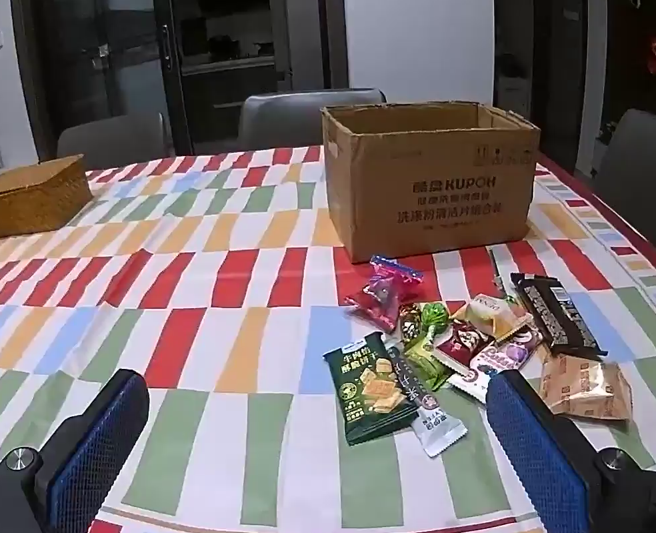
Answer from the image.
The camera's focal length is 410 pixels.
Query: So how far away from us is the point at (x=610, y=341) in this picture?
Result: 32.3 centimeters
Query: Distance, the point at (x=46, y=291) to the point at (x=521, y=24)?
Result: 399.3 centimeters
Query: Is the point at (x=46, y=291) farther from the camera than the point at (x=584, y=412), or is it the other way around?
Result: The point at (x=46, y=291)
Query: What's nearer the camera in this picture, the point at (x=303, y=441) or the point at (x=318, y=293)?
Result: The point at (x=303, y=441)
